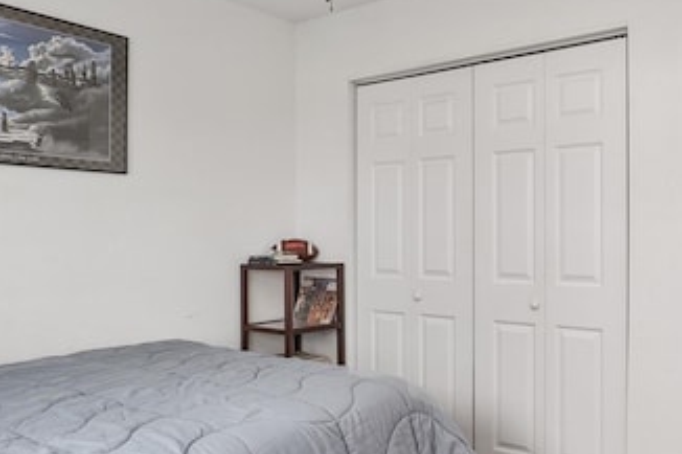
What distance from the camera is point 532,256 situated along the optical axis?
9.19 ft

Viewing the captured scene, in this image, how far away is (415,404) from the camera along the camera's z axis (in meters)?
2.02

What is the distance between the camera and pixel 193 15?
343 cm

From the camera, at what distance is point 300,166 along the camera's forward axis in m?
3.86

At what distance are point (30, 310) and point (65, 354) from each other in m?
0.23

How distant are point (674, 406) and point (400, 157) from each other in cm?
181

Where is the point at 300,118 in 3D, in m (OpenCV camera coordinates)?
(-0.21, -0.64, 3.86)

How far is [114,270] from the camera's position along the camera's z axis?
10.2 ft

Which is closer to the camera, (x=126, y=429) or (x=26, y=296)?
(x=126, y=429)

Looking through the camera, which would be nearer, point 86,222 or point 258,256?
point 86,222

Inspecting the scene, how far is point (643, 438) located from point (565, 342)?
1.67 feet

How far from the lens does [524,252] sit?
111 inches

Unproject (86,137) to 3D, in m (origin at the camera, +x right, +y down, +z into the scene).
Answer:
(-1.07, -0.39, 3.04)

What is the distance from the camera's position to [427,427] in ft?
6.58

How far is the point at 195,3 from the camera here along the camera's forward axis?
135 inches

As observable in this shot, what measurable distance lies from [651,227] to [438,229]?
3.64 feet

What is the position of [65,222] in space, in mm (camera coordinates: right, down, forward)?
(-1137, -17, 2978)

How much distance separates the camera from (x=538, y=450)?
278 centimetres

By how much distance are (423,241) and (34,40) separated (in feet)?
6.22

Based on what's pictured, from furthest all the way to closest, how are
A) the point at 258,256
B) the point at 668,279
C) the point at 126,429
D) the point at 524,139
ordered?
the point at 258,256
the point at 524,139
the point at 668,279
the point at 126,429

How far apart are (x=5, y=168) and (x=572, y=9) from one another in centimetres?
242

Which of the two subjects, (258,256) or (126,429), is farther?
(258,256)

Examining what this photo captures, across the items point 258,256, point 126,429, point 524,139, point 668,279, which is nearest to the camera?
point 126,429
